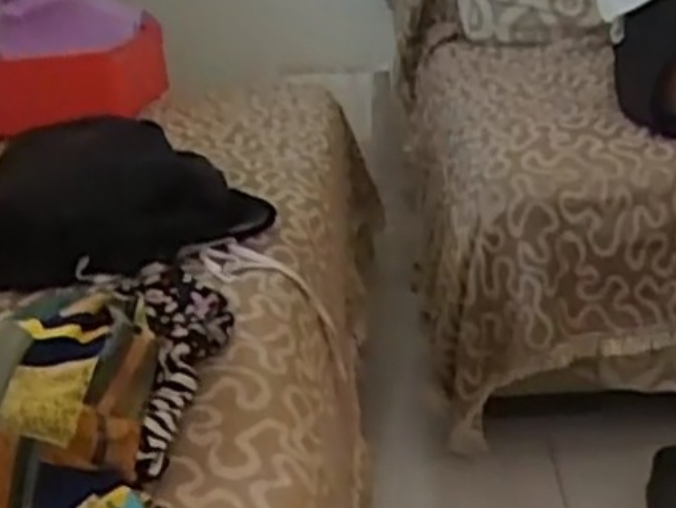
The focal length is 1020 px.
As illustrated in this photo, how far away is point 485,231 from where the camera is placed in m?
1.149

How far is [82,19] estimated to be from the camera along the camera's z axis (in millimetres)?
1338

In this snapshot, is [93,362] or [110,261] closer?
[93,362]

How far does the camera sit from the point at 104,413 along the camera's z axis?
2.229ft

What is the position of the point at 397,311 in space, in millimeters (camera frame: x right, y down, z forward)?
(98, 94, 1662)

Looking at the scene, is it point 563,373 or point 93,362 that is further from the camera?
point 563,373

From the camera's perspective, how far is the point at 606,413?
128.7 centimetres

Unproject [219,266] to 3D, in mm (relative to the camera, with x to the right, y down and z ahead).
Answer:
(-110, 12, 939)

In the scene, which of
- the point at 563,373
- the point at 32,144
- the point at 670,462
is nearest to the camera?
the point at 32,144

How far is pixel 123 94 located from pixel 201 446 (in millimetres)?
744

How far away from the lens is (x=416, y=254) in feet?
5.159

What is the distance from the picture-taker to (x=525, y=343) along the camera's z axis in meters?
1.191

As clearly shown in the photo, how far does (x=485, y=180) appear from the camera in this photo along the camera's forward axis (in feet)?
3.760

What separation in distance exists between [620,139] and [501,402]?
14.98 inches

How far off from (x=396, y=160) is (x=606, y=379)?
0.524 m

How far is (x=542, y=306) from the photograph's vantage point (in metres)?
1.164

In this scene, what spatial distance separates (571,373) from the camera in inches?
50.22

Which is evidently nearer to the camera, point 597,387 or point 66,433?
point 66,433

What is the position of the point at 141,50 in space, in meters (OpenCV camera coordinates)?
(-0.263, -0.272, 1.367)

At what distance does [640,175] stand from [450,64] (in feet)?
1.491

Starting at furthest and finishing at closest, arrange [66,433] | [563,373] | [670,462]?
[563,373] → [670,462] → [66,433]

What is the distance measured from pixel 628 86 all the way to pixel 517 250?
1.331ft

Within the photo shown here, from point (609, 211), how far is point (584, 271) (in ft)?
0.267
